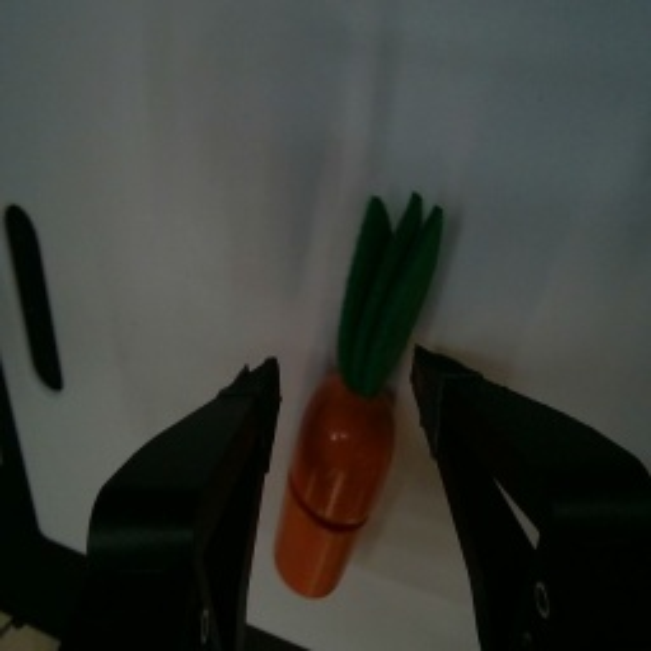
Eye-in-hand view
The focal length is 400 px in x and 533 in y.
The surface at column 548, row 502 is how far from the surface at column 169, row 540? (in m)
0.068
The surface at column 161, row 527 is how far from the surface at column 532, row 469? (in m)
0.069
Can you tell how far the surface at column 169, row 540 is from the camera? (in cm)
7.0
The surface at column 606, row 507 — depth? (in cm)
7.1
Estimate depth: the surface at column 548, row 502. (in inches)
2.8
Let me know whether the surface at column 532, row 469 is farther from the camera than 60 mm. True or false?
true
